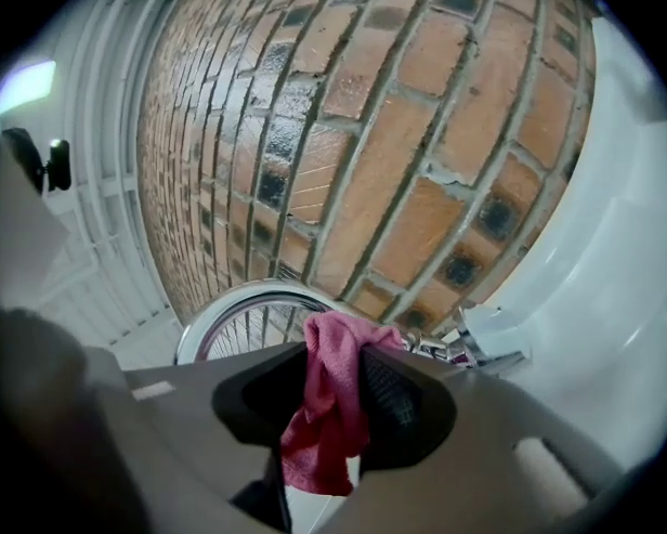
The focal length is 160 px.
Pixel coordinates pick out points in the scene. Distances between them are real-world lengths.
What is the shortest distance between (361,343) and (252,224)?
232mm

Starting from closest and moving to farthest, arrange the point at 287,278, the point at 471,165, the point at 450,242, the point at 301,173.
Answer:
the point at 471,165 < the point at 450,242 < the point at 301,173 < the point at 287,278

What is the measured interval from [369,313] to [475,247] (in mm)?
148

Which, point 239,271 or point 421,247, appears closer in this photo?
point 421,247

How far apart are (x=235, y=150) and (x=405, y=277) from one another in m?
0.295

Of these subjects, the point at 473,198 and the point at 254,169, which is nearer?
the point at 473,198

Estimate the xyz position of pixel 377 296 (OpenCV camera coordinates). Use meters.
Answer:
(0.054, 0.036, 0.198)

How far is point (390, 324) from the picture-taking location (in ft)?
0.680

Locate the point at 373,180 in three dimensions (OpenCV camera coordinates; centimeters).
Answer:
(3.8, -8.3, 14.4)

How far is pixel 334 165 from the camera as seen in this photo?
0.153 m

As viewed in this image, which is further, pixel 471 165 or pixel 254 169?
pixel 254 169

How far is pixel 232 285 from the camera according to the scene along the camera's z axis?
355mm

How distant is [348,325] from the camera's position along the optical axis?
0.324 feet

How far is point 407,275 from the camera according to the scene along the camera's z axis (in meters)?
0.170

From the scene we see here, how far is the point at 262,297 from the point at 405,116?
19.6 cm

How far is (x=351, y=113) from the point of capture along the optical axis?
12.2 cm

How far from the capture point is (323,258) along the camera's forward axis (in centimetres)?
20.8

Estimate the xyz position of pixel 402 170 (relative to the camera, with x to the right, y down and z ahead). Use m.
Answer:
(0.062, -0.088, 0.129)

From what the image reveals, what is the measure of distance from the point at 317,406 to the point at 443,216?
0.588ft

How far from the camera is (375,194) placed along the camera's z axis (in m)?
0.149

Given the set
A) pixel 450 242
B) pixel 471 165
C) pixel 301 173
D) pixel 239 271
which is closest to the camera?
pixel 471 165

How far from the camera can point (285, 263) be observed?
242mm

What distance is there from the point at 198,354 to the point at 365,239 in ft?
0.591
